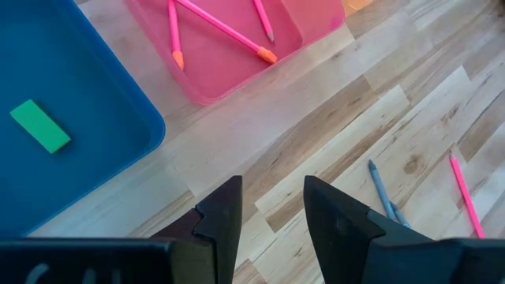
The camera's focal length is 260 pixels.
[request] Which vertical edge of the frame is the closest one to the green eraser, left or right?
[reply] left
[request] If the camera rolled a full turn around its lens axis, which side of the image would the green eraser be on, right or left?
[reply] left
